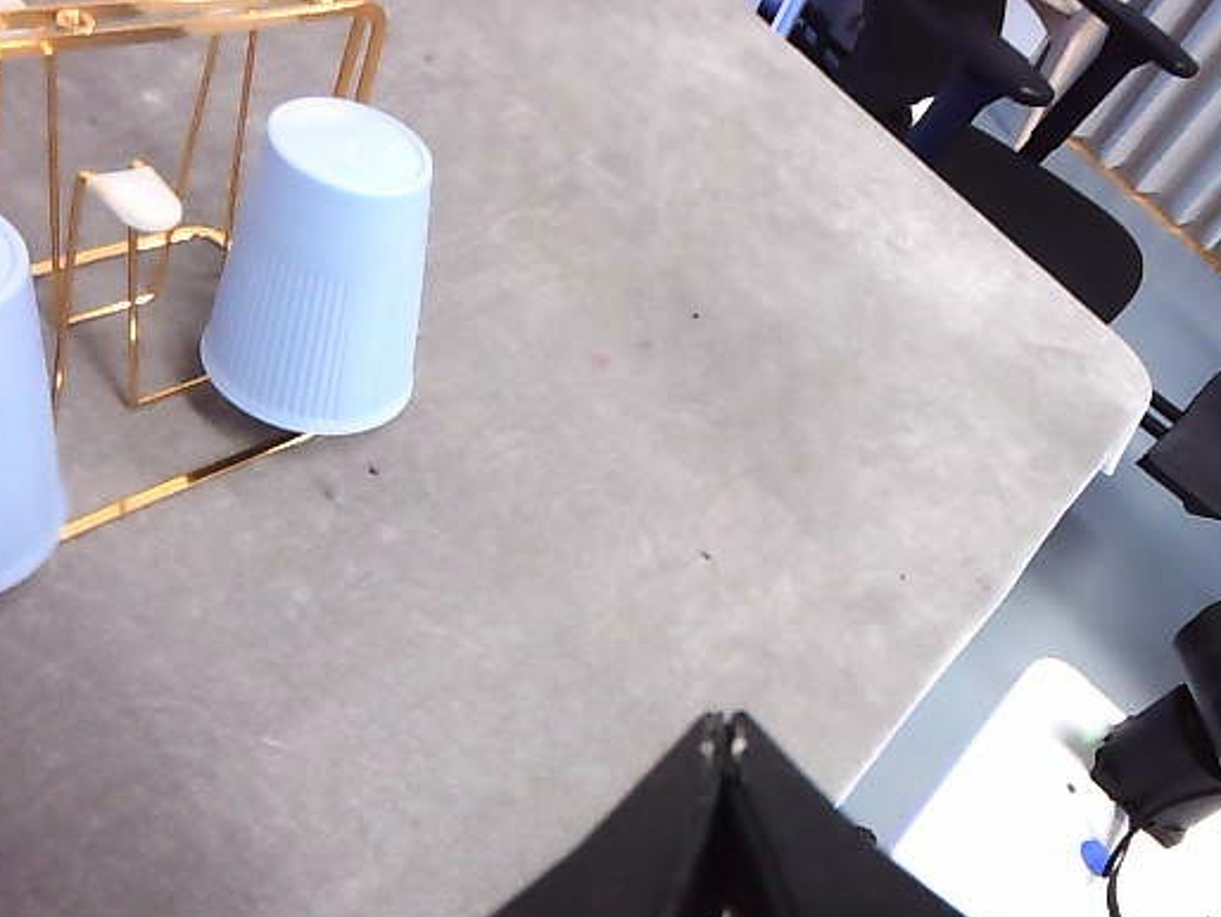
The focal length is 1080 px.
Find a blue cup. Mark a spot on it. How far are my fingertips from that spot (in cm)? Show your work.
Where the fingertips would meet: at (722, 749), depth ≈ 13.3 cm
Blue cup: at (307, 345), depth ≈ 42.4 cm
Forward = object depth - fingertip depth = 42.4 - 13.3 = 29.1 cm
Right of the fingertips ≈ -16.2 cm
Down from the fingertips ≈ -10.0 cm
Distance = √(forward² + right² + down²) = √(29.1² + (-16.2)² + (-10.0)²) = 34.8 cm
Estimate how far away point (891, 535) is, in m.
0.625
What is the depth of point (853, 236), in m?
0.820
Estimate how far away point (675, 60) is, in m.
0.868
